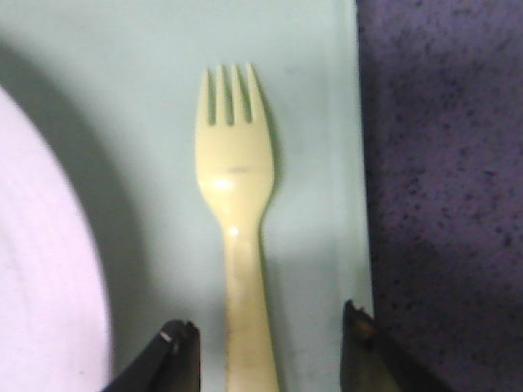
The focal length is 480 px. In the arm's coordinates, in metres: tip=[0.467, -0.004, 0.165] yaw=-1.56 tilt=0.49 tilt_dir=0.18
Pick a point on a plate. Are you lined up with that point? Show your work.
Plate: pixel (31, 321)
Going straight down, the gripper lands at: (282, 332)
Gap right in the image ≈ -0.085 m
Gap up in the image ≈ 0.007 m
Image right, in the arm's axes = (cos(yaw), sin(yaw)) = (cos(-1.56), sin(-1.56)) = (0.011, -1.000)
Image up, in the arm's axes = (-sin(yaw), cos(yaw)) = (1.000, 0.011)
Move = gap right * image right + gap up * image up = -0.085 * (0.011, -1.000) + 0.007 * (1.000, 0.011) = (0.006, 0.085) m
New position = tip + move = (0.467, -0.004) + (0.006, 0.085) = (0.473, 0.081) m
Distance to move = sqrt(0.006^2 + 0.085^2) = 0.085 m
Lined up (within 0.02 m)? 0.085 >= 0.02, so no
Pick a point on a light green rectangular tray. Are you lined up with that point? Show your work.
Light green rectangular tray: pixel (128, 58)
Going straight down, the gripper lands at: (282, 332)
Gap right in the image ≈ -0.051 m
Gap up in the image ≈ 0.098 m
Image right, in the arm's axes = (cos(yaw), sin(yaw)) = (cos(-1.56), sin(-1.56)) = (0.011, -1.000)
Image up, in the arm's axes = (-sin(yaw), cos(yaw)) = (1.000, 0.011)
Move = gap right * image right + gap up * image up = -0.051 * (0.011, -1.000) + 0.098 * (1.000, 0.011) = (0.097, 0.052) m
New position = tip + move = (0.467, -0.004) + (0.097, 0.052) = (0.564, 0.048) m
Distance to move = sqrt(0.097^2 + 0.052^2) = 0.110 m
Lined up (within 0.02 m)? 0.110 >= 0.02, so no
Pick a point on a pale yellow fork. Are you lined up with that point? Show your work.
Pale yellow fork: pixel (234, 150)
Going straight down, the gripper lands at: (282, 332)
Gap right in the image ≈ -0.013 m
Gap up in the image ≈ 0.062 m
Image right, in the arm's axes = (cos(yaw), sin(yaw)) = (cos(-1.56), sin(-1.56)) = (0.011, -1.000)
Image up, in the arm's axes = (-sin(yaw), cos(yaw)) = (1.000, 0.011)
Move = gap right * image right + gap up * image up = -0.013 * (0.011, -1.000) + 0.062 * (1.000, 0.011) = (0.062, 0.014) m
New position = tip + move = (0.467, -0.004) + (0.062, 0.014) = (0.529, 0.010) m
Distance to move = sqrt(0.062^2 + 0.014^2) = 0.064 m
Lined up (within 0.02 m)? 0.064 >= 0.02, so no
